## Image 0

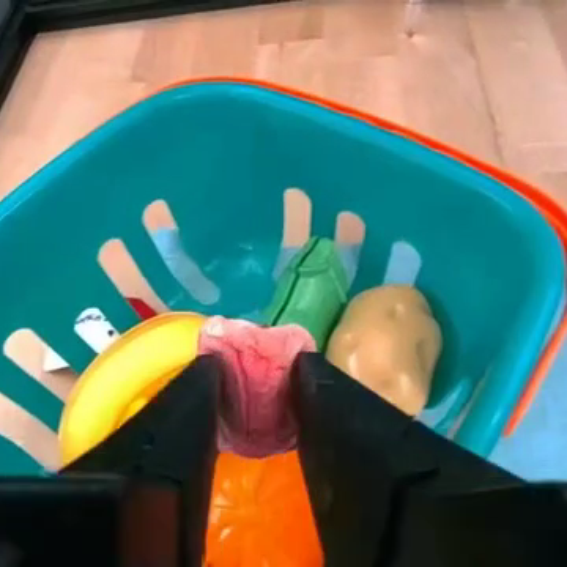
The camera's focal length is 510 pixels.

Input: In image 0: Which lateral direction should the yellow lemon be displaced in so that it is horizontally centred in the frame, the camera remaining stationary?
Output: right
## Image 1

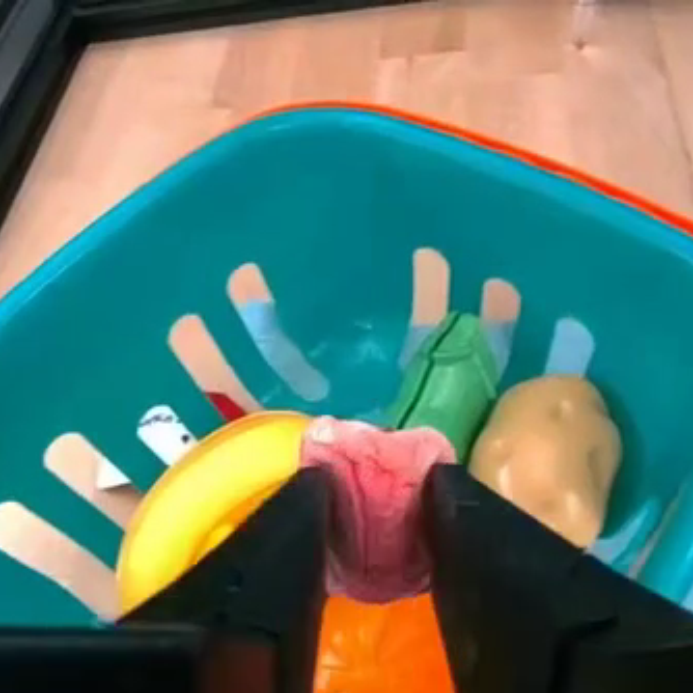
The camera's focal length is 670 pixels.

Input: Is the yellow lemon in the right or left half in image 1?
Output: left
